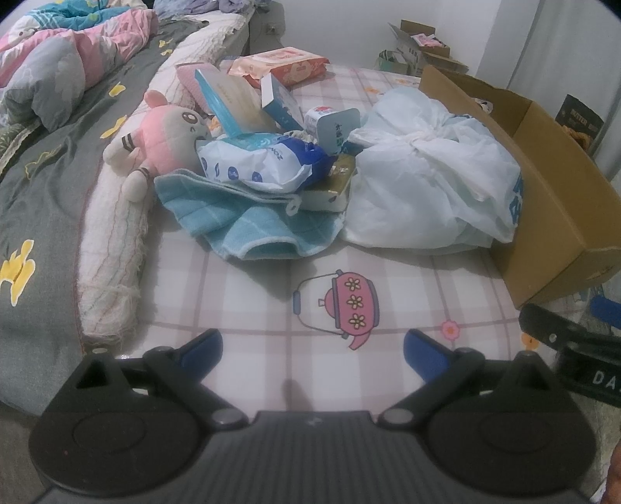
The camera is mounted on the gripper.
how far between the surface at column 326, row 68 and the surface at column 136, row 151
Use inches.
20.7 in.

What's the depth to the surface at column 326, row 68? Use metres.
0.570 m.

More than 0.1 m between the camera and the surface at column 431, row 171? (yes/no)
Yes.

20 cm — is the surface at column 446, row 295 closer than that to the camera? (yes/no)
No.

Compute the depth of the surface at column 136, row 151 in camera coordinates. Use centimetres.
24.0 cm.

